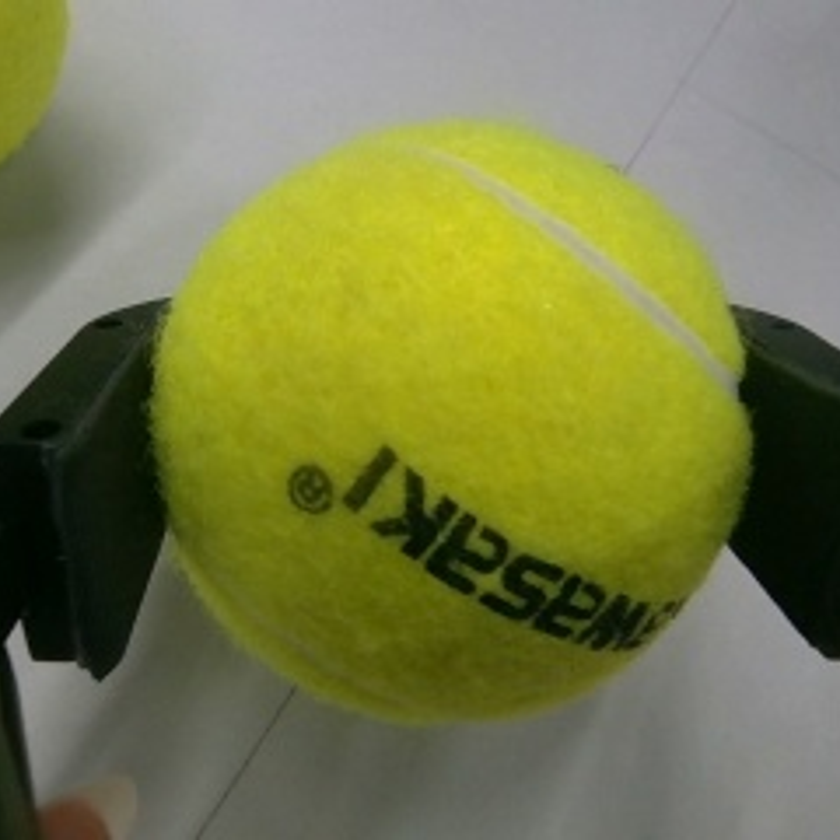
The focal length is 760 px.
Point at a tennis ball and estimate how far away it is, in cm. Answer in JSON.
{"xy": [453, 432], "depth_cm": 5.5}
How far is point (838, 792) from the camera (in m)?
0.122
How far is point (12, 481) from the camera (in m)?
0.070
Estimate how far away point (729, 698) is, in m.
0.125
